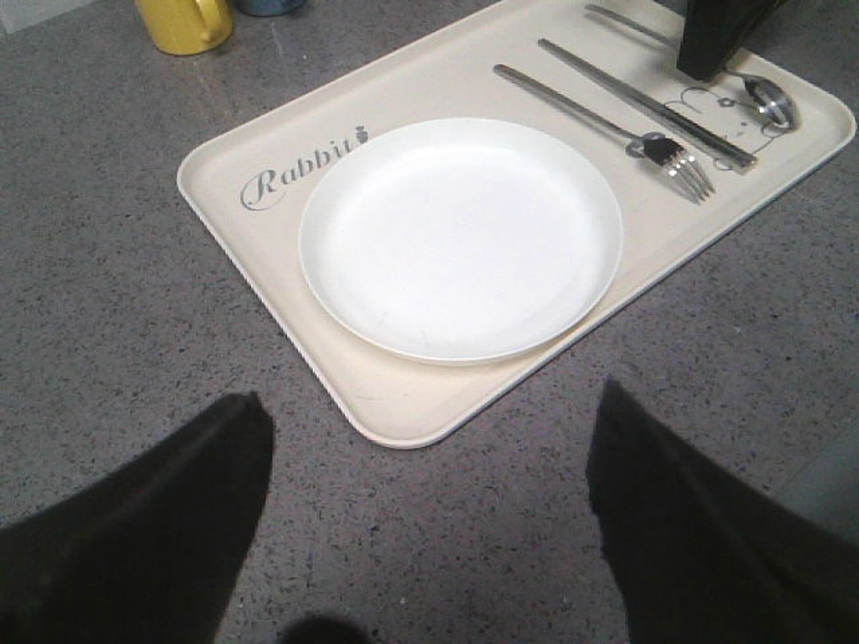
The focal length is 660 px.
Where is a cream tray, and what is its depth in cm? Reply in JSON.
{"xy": [248, 180], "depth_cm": 43.6}
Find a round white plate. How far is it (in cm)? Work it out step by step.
Pixel: (461, 240)
Endpoints: (299, 240), (620, 240)
Size in the image = 620 - 299 = 321 px
Real size ≈ 18.1 cm
Distance from the camera = focal length * real size / size in the image = 660 * 18.1 / 321 = 37.2 cm
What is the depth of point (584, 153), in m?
0.431
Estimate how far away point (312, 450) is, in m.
0.322
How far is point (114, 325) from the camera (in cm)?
37.5
